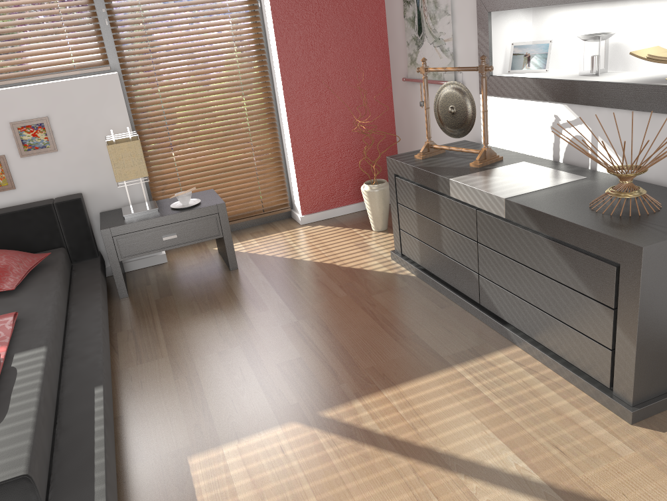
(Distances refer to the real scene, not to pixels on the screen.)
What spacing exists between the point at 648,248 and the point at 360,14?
2.83 meters

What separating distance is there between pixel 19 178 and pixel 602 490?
3301 mm

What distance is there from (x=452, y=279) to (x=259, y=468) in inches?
53.2

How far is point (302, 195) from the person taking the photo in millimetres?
4179

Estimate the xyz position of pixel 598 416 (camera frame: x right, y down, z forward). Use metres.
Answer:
(0.88, 0.55, 1.96)

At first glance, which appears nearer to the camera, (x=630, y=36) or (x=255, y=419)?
(x=255, y=419)

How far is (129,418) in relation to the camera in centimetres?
228

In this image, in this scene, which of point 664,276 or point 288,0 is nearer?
point 664,276

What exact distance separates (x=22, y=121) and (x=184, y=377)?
1.87 metres

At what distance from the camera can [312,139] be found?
4.09 m

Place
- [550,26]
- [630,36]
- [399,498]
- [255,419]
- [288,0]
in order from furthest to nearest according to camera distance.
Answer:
[288,0] → [550,26] → [630,36] → [255,419] → [399,498]

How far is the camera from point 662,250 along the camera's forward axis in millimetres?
1739

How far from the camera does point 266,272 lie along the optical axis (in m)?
3.49

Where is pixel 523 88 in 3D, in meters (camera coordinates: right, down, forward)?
(0.92, -0.78, 2.85)

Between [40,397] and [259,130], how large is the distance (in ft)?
8.68

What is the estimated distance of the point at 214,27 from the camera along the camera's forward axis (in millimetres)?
3862

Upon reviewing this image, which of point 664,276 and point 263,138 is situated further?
point 263,138

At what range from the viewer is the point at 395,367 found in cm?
238

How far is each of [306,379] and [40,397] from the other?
965 mm

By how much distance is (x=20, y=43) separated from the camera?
344cm

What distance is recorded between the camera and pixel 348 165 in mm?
4235

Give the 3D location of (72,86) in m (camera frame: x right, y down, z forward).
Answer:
(-1.50, -0.94, 3.37)

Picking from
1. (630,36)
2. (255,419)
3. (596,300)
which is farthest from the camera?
(630,36)
